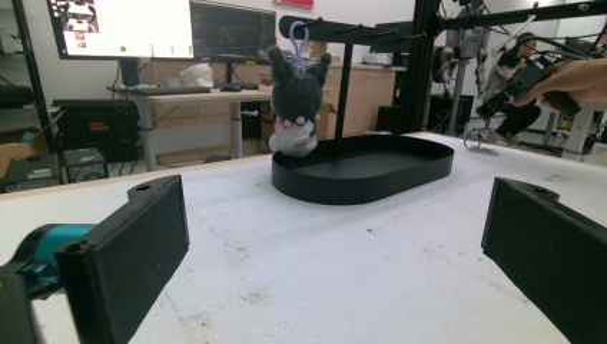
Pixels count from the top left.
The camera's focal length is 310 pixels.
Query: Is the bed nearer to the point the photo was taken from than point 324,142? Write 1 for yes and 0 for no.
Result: not in frame
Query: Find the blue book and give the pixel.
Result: blue book not visible
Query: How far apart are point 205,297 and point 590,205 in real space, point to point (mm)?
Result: 425
